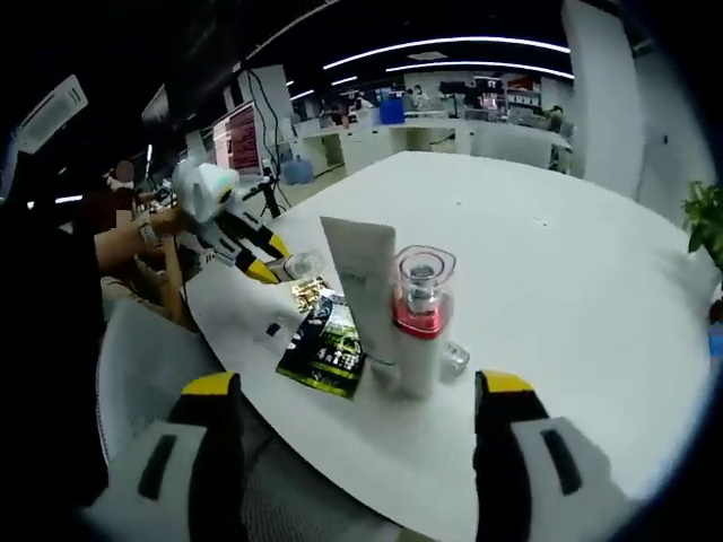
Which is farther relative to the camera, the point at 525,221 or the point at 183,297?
the point at 183,297

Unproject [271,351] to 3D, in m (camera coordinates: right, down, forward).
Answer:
(-0.125, 0.116, 0.309)

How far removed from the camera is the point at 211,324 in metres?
0.375

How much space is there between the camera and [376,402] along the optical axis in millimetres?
229

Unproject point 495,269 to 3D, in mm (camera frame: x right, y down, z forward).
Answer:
(226, -1, 348)

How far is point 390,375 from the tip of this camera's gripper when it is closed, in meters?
0.144

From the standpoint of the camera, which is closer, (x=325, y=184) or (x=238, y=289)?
(x=238, y=289)

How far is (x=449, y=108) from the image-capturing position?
416.5cm

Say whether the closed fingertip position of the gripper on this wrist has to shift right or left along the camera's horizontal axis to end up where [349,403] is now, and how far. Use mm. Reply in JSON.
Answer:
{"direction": "left", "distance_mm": 22}

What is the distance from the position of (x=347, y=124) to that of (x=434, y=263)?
346.0 cm

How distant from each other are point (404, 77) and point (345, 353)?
6.225 metres

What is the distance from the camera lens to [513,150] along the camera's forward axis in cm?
85.8

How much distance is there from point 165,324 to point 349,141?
3047 mm

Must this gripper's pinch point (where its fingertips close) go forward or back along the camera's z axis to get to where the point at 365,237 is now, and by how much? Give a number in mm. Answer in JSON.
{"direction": "forward", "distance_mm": 24}

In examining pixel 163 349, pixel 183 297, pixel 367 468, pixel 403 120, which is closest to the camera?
pixel 367 468

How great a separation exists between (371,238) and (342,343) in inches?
7.37

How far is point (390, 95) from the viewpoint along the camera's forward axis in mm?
4540

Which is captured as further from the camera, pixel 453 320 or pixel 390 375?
pixel 453 320

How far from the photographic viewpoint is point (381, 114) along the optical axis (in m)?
2.446

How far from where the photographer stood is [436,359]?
0.576 ft

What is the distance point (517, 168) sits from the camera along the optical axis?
0.731 meters

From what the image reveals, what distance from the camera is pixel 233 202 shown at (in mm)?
292

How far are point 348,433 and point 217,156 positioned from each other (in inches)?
36.62

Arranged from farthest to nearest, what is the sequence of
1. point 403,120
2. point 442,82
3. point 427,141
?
1. point 442,82
2. point 427,141
3. point 403,120

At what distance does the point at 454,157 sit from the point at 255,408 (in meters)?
1.113

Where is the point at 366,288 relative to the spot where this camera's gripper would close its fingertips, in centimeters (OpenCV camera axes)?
(-0.6, -4.2, 4.9)

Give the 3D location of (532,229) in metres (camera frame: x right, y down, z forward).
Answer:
(0.377, -0.088, 0.411)
